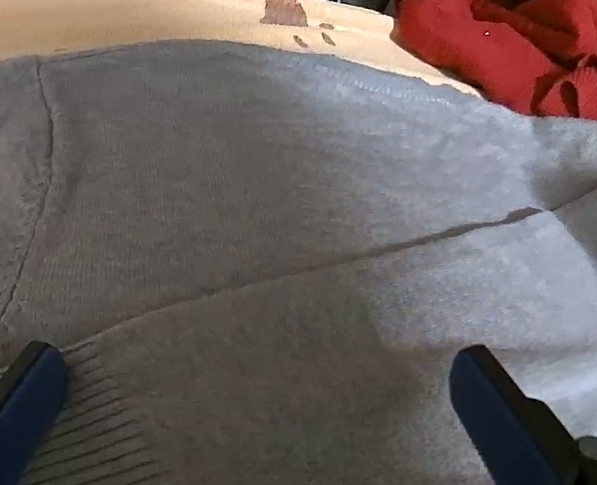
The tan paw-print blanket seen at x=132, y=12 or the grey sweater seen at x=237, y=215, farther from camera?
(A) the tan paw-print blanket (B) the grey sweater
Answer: A
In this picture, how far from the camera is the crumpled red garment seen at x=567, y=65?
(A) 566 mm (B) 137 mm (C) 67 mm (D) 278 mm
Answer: D
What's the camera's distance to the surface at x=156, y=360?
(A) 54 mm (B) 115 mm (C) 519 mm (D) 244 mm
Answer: B
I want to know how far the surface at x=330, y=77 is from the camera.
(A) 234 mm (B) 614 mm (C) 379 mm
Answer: A
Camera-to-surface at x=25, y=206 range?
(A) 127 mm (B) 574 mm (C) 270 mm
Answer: A
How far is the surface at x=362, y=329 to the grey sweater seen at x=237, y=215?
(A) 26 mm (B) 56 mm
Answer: B
